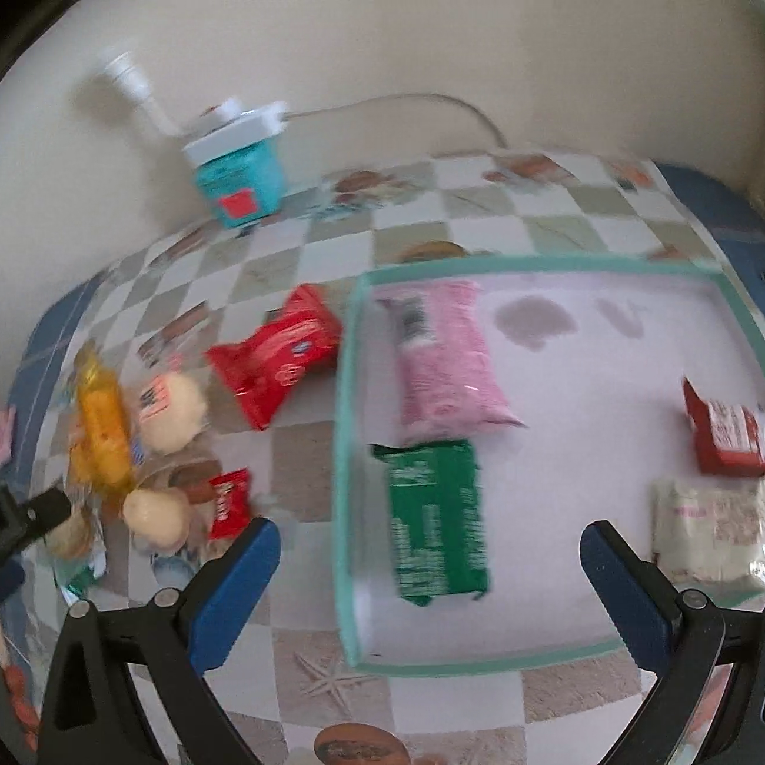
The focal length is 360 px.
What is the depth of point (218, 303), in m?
0.280
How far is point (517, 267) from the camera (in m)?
0.228
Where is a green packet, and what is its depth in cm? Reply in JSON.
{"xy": [439, 517], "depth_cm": 15.7}
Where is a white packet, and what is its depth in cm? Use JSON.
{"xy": [714, 530], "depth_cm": 13.8}
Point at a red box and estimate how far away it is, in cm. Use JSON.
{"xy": [730, 432], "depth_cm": 15.5}
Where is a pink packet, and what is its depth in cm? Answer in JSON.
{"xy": [443, 365], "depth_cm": 18.1}
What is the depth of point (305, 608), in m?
0.170
